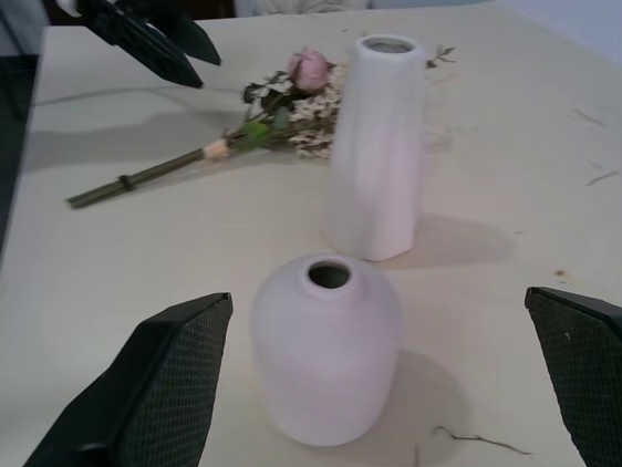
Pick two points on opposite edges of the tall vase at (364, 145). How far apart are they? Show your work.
Physical size ≈ 5.7 cm
Endpoints: (334, 143), (420, 151)
Apparent size = √((420 - 334)² + (151 - 143)²) = 86 px
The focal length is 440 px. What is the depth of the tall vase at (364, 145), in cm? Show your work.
Depth = focal length × physical size / apparent size = 440 × 5.7 / 86 = 29.2 cm
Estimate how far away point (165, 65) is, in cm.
38.1
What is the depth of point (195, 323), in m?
0.079
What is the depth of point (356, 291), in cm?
18.5
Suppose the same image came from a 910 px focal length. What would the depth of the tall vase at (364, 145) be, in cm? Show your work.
Depth = focal length × physical size / apparent size = 910 × 5.7 / 86 = 60.3 cm
